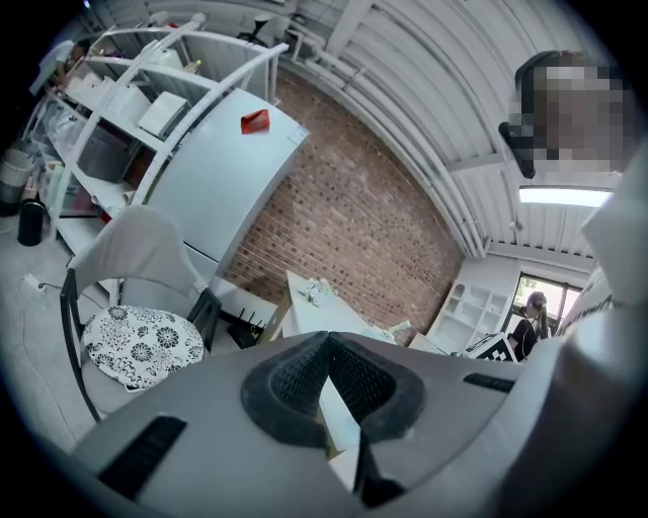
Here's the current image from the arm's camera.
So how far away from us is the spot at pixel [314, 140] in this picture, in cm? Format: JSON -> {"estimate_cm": 127.8}
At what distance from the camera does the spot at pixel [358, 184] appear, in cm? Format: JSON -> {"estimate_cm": 151.2}
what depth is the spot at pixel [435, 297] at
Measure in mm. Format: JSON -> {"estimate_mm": 2347}
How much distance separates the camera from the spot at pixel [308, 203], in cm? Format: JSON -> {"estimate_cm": 137.3}
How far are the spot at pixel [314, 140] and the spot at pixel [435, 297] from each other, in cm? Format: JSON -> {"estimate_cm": 299.5}
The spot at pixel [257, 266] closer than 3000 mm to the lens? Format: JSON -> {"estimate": true}
